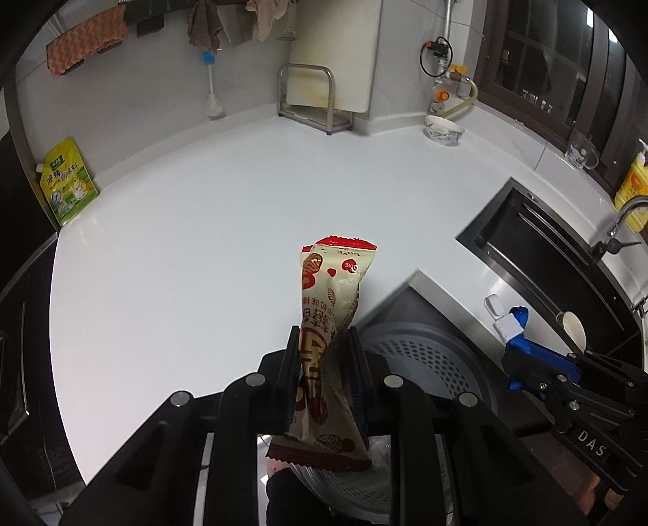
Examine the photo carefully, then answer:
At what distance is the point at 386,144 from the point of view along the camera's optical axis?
50.8 centimetres

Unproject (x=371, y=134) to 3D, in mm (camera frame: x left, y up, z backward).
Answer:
(-116, 337, -541)

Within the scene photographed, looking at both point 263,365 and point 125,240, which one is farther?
point 125,240

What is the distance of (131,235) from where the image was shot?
11.67 inches

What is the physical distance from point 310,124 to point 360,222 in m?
0.383

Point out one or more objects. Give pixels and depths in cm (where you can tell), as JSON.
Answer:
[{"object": "lanyard", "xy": [521, 331], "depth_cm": 12.4}, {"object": "bin", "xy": [425, 356], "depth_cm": 34.1}, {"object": "yellow-green pouch", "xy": [67, 182]}, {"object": "patterned bowl", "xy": [444, 129], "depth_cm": 50.7}, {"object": "white counter", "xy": [203, 242], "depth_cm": 29.1}, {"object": "metal rack", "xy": [331, 98], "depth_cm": 44.6}]

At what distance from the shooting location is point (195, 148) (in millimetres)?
477

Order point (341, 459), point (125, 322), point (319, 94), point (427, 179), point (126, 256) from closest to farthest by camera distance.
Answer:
1. point (341, 459)
2. point (125, 322)
3. point (126, 256)
4. point (427, 179)
5. point (319, 94)

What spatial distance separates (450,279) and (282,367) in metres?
0.255

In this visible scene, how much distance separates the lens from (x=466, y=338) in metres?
0.289

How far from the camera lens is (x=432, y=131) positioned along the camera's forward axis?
0.538 metres

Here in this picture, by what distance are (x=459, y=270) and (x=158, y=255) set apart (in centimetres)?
39.3

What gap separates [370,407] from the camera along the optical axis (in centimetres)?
7.0

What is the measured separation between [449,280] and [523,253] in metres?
0.484

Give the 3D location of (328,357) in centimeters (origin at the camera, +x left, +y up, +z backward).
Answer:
(-0.2, -3.8, -10.4)

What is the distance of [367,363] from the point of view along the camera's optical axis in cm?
9.2

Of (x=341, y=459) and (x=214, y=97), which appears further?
(x=214, y=97)

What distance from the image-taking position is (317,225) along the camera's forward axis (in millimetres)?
318
